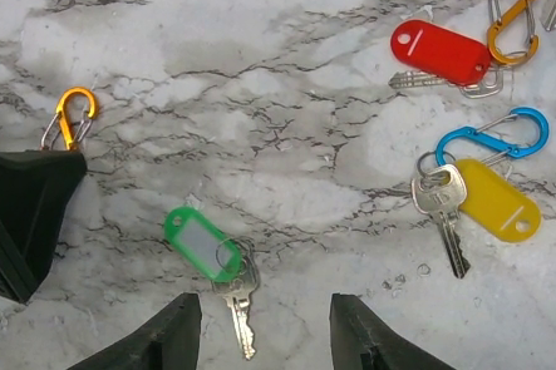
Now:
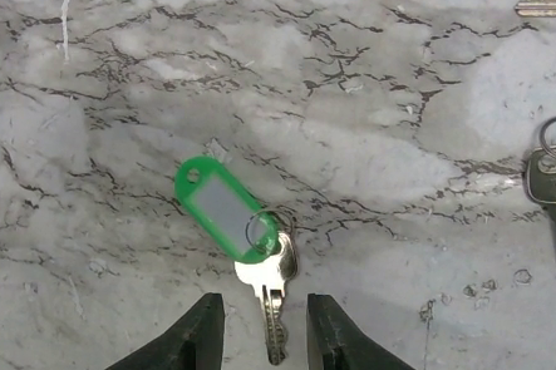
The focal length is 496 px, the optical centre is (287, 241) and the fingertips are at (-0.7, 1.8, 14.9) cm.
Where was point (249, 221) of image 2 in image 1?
[218, 248]
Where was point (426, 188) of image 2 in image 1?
[344, 212]
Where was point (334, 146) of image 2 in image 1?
[276, 189]
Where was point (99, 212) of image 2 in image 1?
[110, 256]
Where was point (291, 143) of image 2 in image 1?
[246, 190]
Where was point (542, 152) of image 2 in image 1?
[421, 176]
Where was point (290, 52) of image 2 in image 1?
[240, 128]
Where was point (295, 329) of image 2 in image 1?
[260, 329]
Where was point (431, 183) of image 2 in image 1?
[347, 208]
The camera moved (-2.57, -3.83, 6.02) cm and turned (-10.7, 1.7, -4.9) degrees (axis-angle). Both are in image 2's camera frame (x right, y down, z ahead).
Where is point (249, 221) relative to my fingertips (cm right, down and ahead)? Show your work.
Match in image 1: (218, 248)
Lens distortion: small
Without the rotation = (218, 248) rotated by (10.7, -1.7, 4.9) degrees = (205, 148)
Shift in y = 148 - 221 = -73 px
Pixels from centre = 148 - 241 = -93 px
Depth = (focal length * move down - pixels from centre * move ahead) / shift = (496 * (-3.83) - (-93) * 6.02) / (-73) = (-1899.68 - (-559.86)) / (-73) = -1339.82 / (-73) = 18.4 cm
Right of the camera = (x - centre x) * depth / focal length = (249 - 287) * 18.4 / 496 = -1.4 cm
Down from the camera = (y - centre y) * depth / focal length = (221 - 241) * 18.4 / 496 = -0.7 cm
Offset = (right, down, depth) - fingertips = (-1.4, -0.7, 18.4) - (-0.7, 1.8, 14.9) = (-0.7, -2.5, 3.5) cm
If I closed now, would that point be between the fingertips? no
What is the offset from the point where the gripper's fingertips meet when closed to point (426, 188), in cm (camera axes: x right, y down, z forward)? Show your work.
Match in image 1: (344, 212)
Lens distortion: small
Without the rotation = (344, 212) rotated by (10.7, -1.7, 4.9) degrees = (337, 122)
Shift in x = 337 - 426 = -89 px
Pixels from centre = 337 - 287 = 50 px
Depth = (focal length * move right - pixels from centre * move ahead) / shift = (496 * (-2.57) - 50 * 6.02) / (-89) = (-1274.72 - 301) / (-89) = -1575.72 / (-89) = 17.7 cm
Right of the camera = (x - centre x) * depth / focal length = (426 - 287) * 17.7 / 496 = 5.0 cm
Down from the camera = (y - centre y) * depth / focal length = (188 - 241) * 17.7 / 496 = -1.9 cm
Offset = (right, down, depth) - fingertips = (5.0, -1.9, 17.7) - (-0.7, 1.8, 14.9) = (5.7, -3.7, 2.8) cm
If I closed now, would that point be between the fingertips? no
